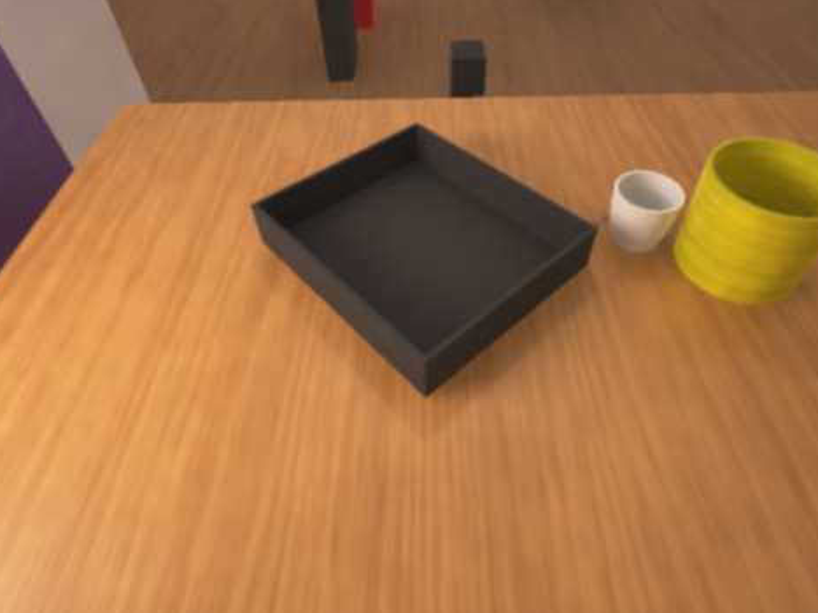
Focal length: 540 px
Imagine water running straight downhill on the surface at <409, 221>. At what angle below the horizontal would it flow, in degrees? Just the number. 0
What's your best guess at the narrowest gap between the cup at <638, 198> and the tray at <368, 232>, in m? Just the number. 0.036
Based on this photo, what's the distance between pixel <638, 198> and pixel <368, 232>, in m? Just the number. 0.266
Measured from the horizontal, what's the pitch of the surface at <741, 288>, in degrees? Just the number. 88
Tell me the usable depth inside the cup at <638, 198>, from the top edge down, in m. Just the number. 0.052
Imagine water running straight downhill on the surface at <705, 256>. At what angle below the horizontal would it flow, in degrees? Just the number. 88
